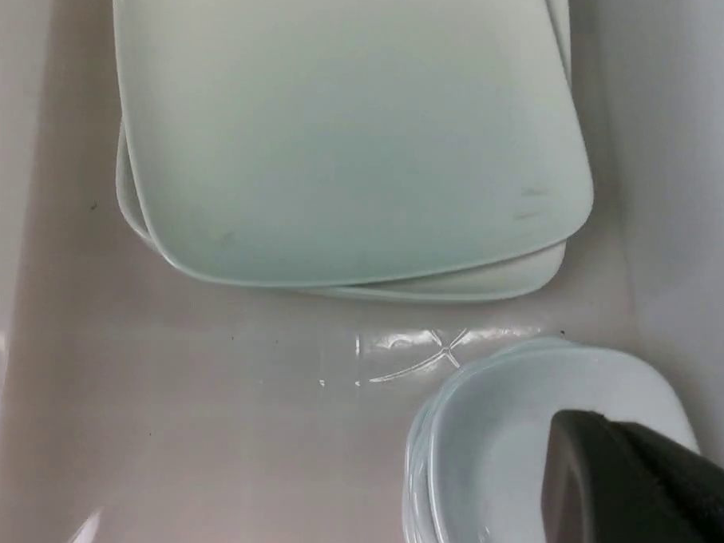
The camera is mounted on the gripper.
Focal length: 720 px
Point to a small white dish, then give the depth in centimeters.
Answer:
[496, 461], 33.7 centimeters
Are the camera and the spot at pixel [276, 402] less than 17 centimeters apart? Return a boolean.
Answer:
false
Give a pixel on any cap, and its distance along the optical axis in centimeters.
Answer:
I can't see the cap here.
Find a white square plate and give the pixel.
Answer:
[346, 126]
